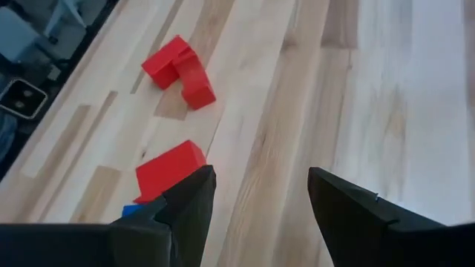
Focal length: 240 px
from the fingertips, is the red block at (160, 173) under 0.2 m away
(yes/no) Yes
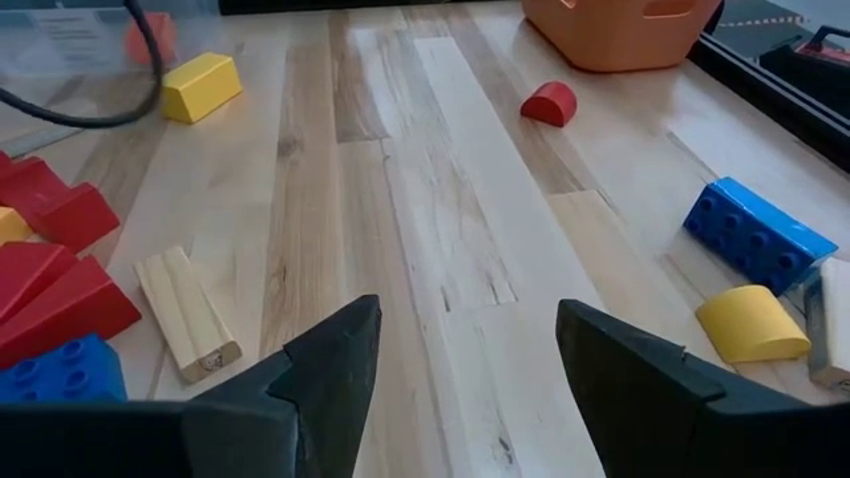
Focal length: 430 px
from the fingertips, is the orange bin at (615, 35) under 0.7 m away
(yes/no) Yes
